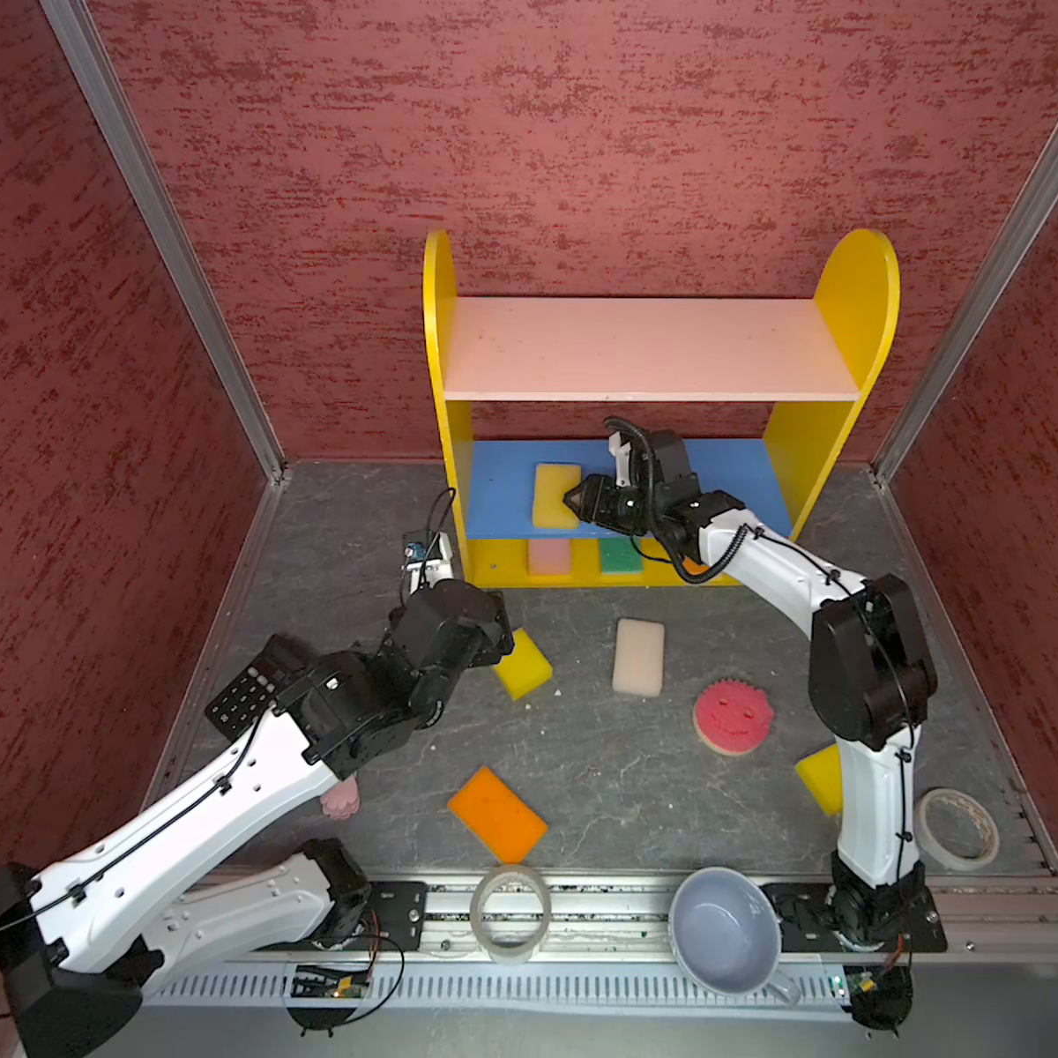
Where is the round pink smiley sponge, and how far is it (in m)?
(733, 718), 0.883 m
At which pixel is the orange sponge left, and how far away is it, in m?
(484, 801), 0.824 m
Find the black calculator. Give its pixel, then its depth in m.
(270, 665), 0.939 m
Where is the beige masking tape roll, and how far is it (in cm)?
(949, 829), 82.4 cm
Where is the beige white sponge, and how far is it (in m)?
(639, 654), 0.958 m
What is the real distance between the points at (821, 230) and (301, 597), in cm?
97.1
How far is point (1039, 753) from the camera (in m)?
0.884
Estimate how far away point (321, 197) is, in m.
0.884
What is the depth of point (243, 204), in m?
0.894
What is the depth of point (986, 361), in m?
1.002
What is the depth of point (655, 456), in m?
0.748
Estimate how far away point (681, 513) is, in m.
0.721
